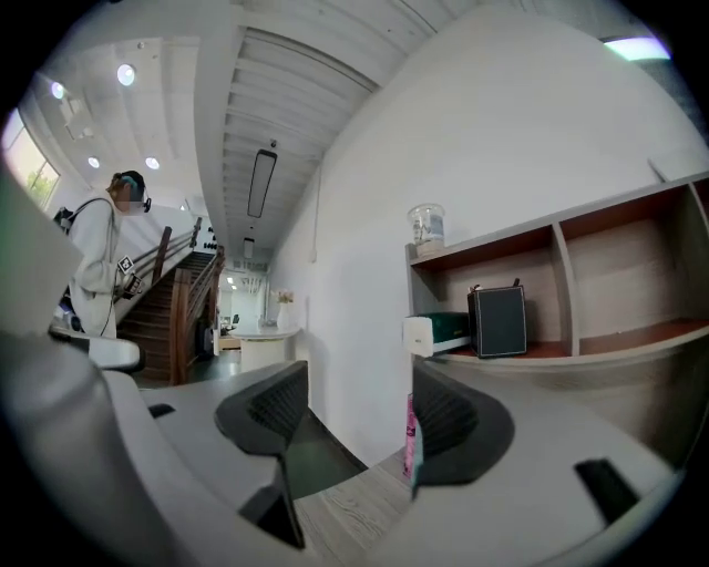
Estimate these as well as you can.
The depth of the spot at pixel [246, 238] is 302.9 centimeters.
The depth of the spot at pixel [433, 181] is 50.0 centimeters.
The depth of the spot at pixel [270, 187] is 210.1 centimeters.
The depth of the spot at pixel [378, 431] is 56.9 centimeters.
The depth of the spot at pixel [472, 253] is 30.2 centimeters.
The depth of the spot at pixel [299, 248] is 183.1 centimeters.
